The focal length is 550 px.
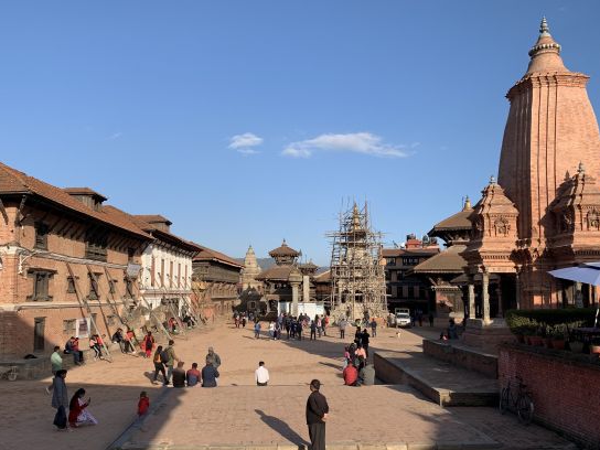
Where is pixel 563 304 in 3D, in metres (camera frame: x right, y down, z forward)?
(11.07, 3.37, 23.46)

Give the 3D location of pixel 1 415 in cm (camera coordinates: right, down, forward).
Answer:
(-780, 498, 1398)

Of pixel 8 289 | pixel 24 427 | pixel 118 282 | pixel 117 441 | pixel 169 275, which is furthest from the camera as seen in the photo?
pixel 169 275

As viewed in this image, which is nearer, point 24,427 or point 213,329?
point 24,427

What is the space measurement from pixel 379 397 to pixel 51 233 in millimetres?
17368

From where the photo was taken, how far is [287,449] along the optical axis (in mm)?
10412

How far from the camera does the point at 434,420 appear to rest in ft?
40.5

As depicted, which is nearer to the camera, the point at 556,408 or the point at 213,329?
the point at 556,408

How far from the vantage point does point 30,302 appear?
22.6 m

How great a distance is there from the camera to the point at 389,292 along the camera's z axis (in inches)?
2880

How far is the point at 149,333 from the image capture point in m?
26.8

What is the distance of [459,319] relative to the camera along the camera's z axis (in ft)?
160

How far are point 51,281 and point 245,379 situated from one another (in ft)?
35.7

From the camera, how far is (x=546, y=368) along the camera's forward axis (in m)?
12.3

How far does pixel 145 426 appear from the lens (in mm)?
11853

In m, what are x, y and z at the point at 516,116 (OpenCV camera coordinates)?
(10.00, -5.02, 25.64)

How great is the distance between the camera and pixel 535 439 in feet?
37.3

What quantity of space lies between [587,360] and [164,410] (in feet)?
31.1

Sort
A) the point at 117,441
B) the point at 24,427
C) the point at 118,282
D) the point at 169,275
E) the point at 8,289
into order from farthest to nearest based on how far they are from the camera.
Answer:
the point at 169,275, the point at 118,282, the point at 8,289, the point at 24,427, the point at 117,441

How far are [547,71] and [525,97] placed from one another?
1400 mm

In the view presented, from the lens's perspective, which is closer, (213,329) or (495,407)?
(495,407)

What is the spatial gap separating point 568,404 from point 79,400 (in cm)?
1150

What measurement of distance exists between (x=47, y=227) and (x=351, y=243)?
3846 centimetres
